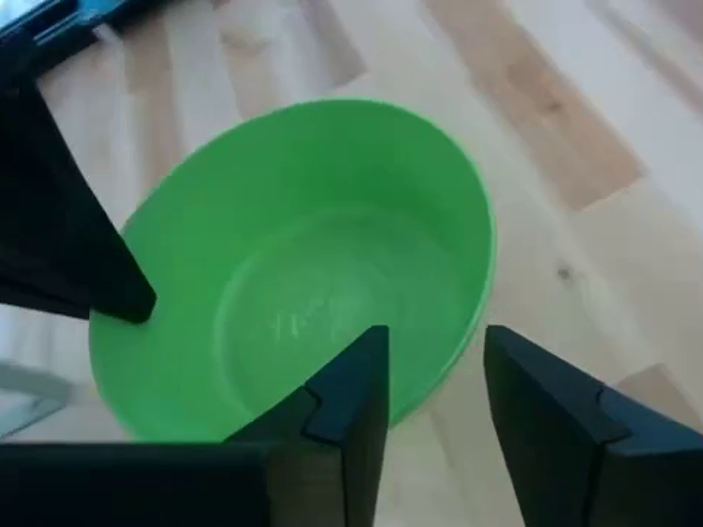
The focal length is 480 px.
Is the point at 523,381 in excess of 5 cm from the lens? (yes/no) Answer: Yes.
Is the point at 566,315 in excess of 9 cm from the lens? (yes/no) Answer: Yes.
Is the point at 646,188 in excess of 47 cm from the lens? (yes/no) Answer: No.
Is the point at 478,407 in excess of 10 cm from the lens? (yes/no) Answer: Yes.
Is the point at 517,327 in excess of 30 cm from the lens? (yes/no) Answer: No.
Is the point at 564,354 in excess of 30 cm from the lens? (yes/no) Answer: No.
